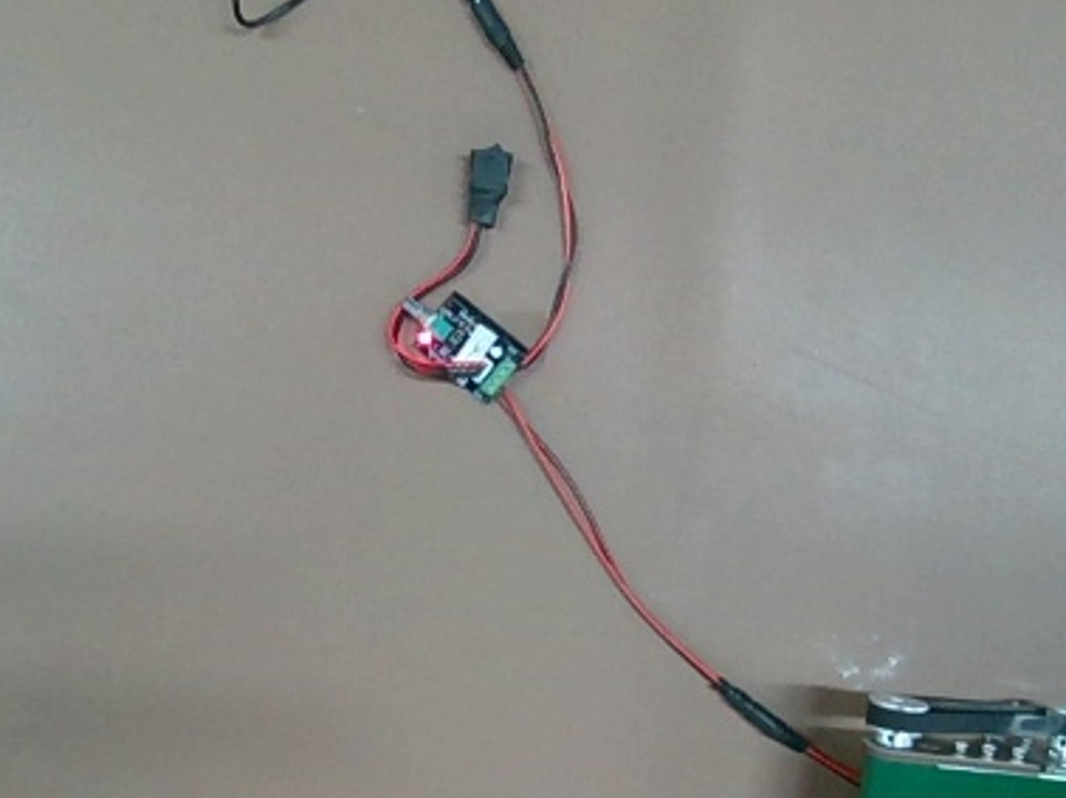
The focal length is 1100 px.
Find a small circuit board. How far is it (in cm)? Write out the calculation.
Pixel: (486, 359)
Edges: (431, 314), (506, 379)
Size in the image = √((506 − 431)² + (379 − 314)²) = 99 px
True size ≈ 4.9 cm
Distance = focal length × true size ÷ size in the image = 1100 × 4.9 ÷ 99 = 54.4 cm
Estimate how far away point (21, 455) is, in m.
0.563
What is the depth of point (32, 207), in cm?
54.8
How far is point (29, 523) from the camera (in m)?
0.567
